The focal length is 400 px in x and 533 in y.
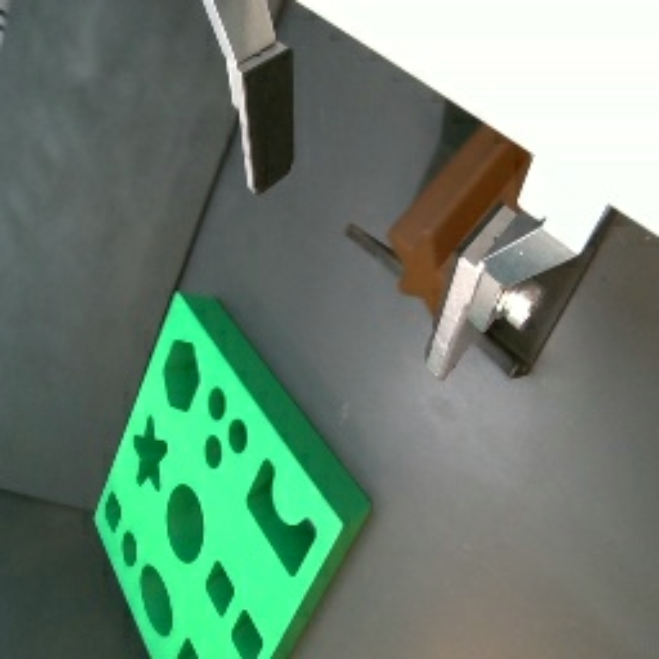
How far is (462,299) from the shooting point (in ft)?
0.367

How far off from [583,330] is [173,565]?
36.5cm

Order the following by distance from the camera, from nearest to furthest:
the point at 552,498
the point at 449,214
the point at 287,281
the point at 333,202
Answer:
the point at 449,214 < the point at 552,498 < the point at 333,202 < the point at 287,281

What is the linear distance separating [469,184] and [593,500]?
167 millimetres

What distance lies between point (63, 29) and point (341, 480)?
1.289ft

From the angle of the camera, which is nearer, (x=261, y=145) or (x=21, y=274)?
(x=261, y=145)

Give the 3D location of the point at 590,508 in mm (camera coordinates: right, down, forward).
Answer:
(166, 82, 247)

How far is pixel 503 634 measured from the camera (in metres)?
0.269

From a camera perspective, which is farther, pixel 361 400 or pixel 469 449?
pixel 361 400

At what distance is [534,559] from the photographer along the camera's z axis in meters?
0.261

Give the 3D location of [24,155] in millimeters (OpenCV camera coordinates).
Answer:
(-292, -130, 393)

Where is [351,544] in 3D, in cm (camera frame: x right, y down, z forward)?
(2.4, 13.1, 33.1)

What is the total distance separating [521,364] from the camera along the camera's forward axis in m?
0.245

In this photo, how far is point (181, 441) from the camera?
14.76 inches

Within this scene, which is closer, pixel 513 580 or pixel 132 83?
pixel 513 580

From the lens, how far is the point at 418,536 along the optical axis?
303mm

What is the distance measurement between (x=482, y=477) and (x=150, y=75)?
0.399 metres

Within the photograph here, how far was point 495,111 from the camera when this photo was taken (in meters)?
0.072

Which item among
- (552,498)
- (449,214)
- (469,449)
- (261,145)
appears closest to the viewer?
(261,145)

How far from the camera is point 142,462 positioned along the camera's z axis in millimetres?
409

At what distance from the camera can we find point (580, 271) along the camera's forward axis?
9.82 inches

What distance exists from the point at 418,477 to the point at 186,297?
245mm

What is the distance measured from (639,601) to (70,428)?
0.550 meters
